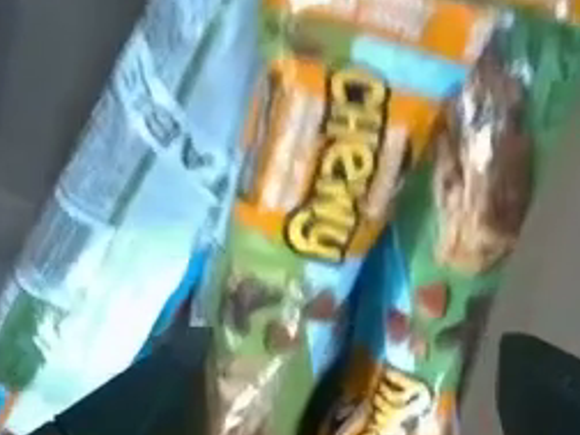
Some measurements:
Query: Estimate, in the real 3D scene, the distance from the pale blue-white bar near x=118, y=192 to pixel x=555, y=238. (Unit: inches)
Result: 4.0 inches
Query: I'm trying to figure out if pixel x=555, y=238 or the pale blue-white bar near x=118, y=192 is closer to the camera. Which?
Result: The pale blue-white bar near x=118, y=192
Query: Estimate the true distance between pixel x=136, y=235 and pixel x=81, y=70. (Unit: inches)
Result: 1.6 inches
